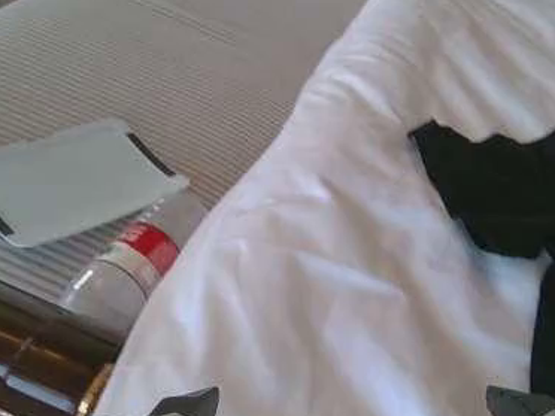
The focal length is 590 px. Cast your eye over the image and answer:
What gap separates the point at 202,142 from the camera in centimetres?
74.2

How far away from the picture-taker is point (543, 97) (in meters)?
0.67

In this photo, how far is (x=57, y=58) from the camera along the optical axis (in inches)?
31.66

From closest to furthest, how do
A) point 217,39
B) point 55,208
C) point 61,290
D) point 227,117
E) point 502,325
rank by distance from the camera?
point 502,325 → point 61,290 → point 55,208 → point 227,117 → point 217,39

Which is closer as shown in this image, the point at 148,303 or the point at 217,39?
the point at 148,303

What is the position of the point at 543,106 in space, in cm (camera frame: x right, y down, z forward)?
(29.8, -11.4, 64.8)

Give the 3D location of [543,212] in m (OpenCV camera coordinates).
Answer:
(0.224, 0.003, 0.482)

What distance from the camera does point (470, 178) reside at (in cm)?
49.4

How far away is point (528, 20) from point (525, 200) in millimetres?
473

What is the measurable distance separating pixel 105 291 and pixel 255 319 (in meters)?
0.18

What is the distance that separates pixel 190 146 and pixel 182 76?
0.504 feet

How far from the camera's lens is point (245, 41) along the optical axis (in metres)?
0.96

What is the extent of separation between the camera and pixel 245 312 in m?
0.37

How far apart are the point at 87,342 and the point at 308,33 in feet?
2.57

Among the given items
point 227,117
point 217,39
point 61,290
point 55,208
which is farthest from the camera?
point 217,39

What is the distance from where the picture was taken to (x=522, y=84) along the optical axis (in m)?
0.68

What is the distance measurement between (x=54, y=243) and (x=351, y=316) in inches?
12.70

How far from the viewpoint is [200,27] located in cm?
95.2

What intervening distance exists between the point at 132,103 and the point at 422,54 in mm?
361

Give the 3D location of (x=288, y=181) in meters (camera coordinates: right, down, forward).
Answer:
(0.010, -0.021, 0.475)

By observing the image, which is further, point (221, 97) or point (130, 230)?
point (221, 97)

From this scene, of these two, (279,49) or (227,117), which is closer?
(227,117)

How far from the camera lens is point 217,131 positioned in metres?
0.77
